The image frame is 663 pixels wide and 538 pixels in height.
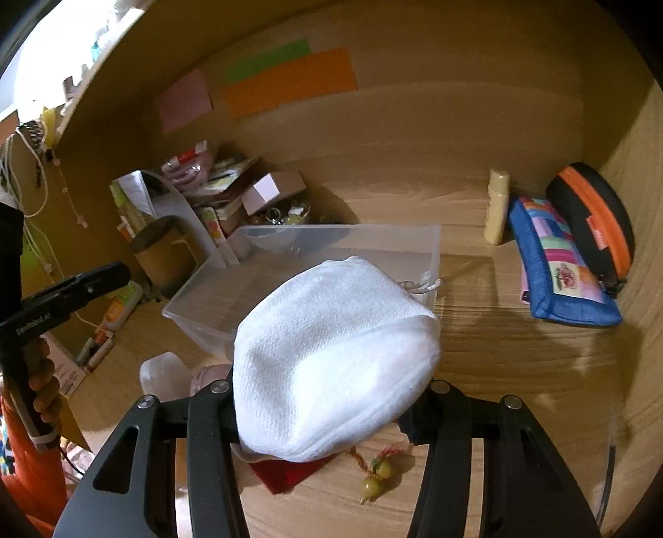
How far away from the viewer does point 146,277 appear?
0.44m

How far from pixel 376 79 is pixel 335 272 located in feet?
0.93

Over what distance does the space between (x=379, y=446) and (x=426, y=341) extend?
14.8 cm

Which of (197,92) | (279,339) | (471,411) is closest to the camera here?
(471,411)

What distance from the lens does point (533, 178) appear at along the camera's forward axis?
0.25 metres

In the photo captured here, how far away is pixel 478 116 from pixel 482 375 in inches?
11.59

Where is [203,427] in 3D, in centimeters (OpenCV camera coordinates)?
(-3.5, 4.3, 5.6)

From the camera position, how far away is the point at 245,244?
34.2 cm

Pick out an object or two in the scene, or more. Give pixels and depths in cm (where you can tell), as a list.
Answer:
- desk (518, 373): 17.0 cm
- blue pouch (560, 265)
- white cloth pouch (332, 360): 7.6 cm
- white cord (423, 286)

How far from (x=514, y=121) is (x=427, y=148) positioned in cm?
13.2

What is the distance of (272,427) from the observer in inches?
2.50

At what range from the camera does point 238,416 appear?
67 millimetres

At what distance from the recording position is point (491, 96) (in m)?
0.20

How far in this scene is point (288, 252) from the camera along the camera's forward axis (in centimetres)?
32.5

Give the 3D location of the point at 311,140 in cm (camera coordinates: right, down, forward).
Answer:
(-2.3, -19.7, 33.6)

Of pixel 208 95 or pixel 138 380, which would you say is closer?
pixel 138 380

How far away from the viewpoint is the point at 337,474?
0.505 feet

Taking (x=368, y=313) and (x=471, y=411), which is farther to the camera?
(x=368, y=313)
